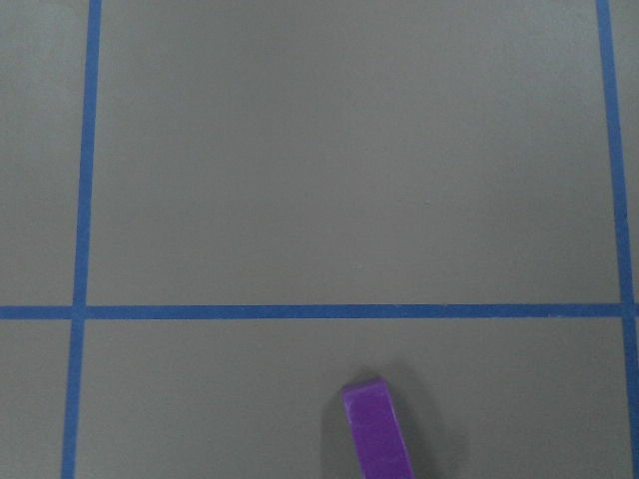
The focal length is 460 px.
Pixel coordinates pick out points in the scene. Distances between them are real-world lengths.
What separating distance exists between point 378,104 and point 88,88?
0.744 feet

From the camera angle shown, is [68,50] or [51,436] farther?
[68,50]

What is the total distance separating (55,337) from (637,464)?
0.429 meters

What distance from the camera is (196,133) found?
1.172ft

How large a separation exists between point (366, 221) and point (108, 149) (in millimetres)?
206

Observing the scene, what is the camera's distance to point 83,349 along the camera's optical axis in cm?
34.0

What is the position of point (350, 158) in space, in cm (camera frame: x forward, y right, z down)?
(35.3, 2.4, -6.4)

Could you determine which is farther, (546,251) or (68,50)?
(68,50)

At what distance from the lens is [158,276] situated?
345mm

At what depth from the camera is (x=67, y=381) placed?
1.107 feet

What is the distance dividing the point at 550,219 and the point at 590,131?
0.076m

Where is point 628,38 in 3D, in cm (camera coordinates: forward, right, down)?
(36.1, 24.2, -16.0)

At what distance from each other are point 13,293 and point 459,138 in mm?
355

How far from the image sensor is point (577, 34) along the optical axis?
362mm

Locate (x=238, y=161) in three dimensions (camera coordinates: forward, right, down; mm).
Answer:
(354, -62, -62)

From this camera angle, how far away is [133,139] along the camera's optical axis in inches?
14.07

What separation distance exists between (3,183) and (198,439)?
244mm

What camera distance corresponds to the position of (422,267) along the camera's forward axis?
0.344m

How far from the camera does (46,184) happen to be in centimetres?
35.4

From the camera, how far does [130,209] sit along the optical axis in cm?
35.1
